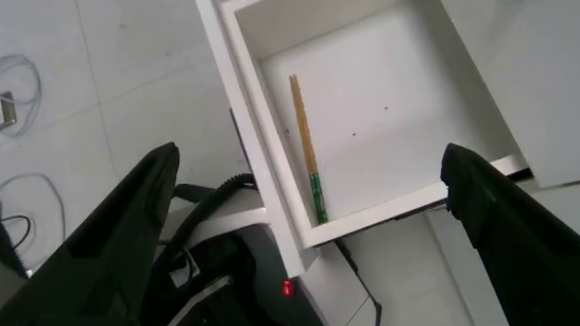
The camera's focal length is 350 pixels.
Q: Measure the surface at (75, 158) to the surface at (24, 37), straight line.
A: 48.2 cm.
Q: Give the depth of the surface at (56, 236) relative to the camera.
A: 99.8 cm.
Q: What's the spatial distance between the surface at (37, 129) and the surface at (51, 157)?
A: 11.3 cm.
Q: Could you tell me how far apart the surface at (409, 61) and the surface at (56, 236) really are?
A: 105.0 cm.
Q: What is the distance between the camera and the surface at (24, 37)?
A: 112.4 cm.
Q: Estimate the distance from the camera to the surface at (51, 157).
A: 103.3 cm.
Q: Tell me the distance from the viewpoint to the surface at (75, 158).
A: 101.0 cm.
Q: Do you think the surface at (409, 61) or the surface at (88, 105) is closer to the camera?
A: The surface at (409, 61).
